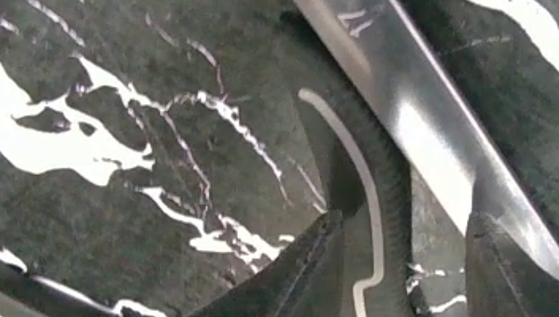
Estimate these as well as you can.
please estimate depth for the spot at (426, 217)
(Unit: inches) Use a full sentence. The spot at (426, 217) sits 6.4 in from the camera.
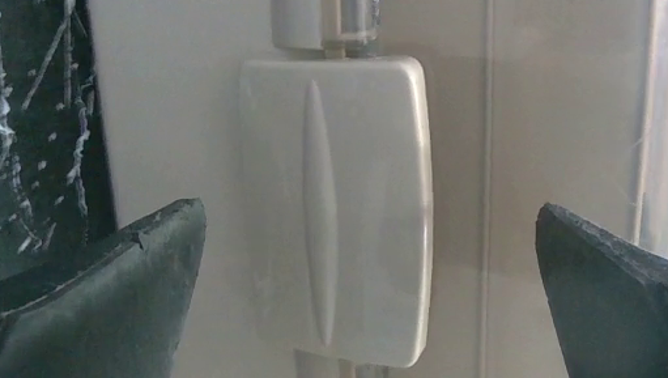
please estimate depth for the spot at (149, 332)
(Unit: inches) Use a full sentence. The spot at (149, 332) sits 4.9 in from the camera.
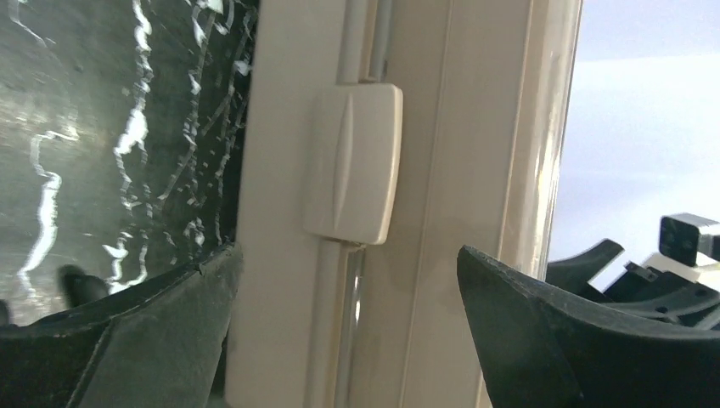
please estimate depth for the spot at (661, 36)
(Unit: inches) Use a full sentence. The spot at (661, 36) sits 26.4 in from the camera.
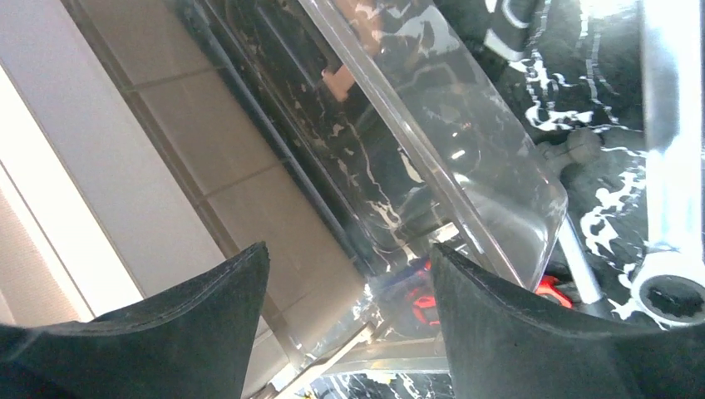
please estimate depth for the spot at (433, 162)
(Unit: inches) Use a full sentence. The spot at (433, 162) sits 5.4 in from the camera.
